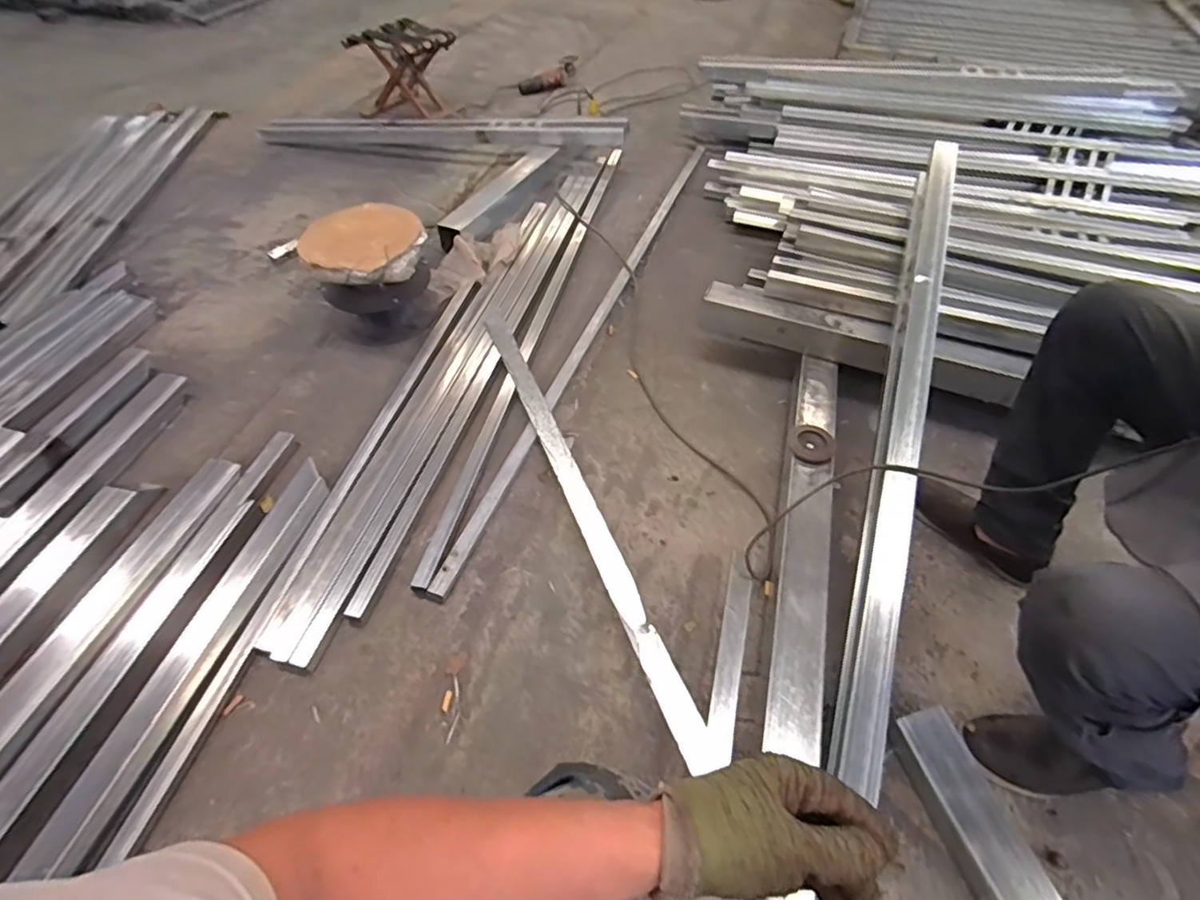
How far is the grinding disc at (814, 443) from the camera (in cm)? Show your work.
Edges: (789, 444), (835, 444)
Real size ≈ 9.1 cm
Apparent size = 835 − 789 = 46 px
Focal length ≈ 600 px
Depth = focal length × real size / apparent size = 600 × 9.1 / 46 = 118.7 cm
